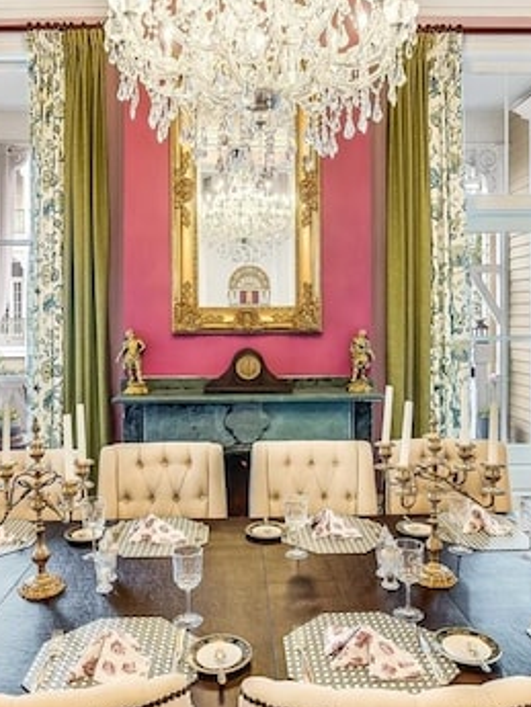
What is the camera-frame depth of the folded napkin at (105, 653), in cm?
140.6
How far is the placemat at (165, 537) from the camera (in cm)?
222.6
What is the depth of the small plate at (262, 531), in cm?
223.8
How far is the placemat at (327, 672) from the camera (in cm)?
147.9
